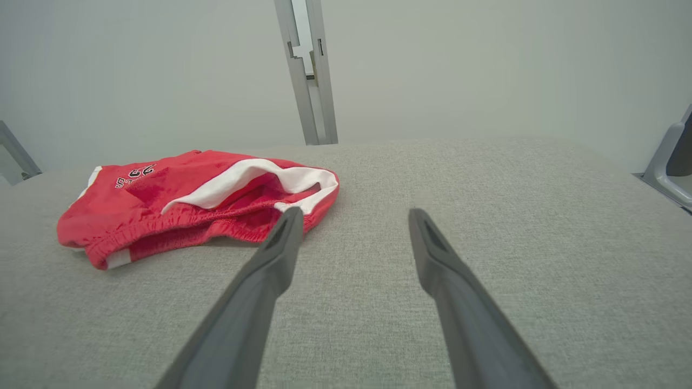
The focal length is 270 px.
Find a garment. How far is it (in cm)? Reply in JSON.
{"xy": [157, 223], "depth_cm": 23.8}
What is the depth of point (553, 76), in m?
0.627
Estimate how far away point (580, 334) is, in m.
0.161
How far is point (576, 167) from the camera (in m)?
0.320
